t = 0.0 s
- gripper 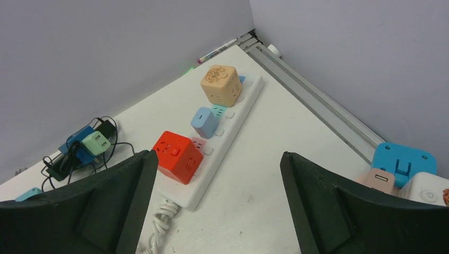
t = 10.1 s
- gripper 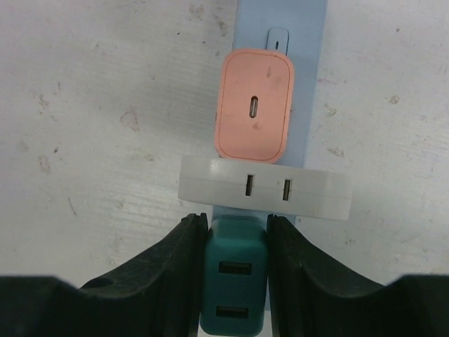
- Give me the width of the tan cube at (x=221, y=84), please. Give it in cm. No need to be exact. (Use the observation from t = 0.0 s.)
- 8 cm
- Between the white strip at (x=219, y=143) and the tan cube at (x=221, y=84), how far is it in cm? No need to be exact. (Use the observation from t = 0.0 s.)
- 11 cm
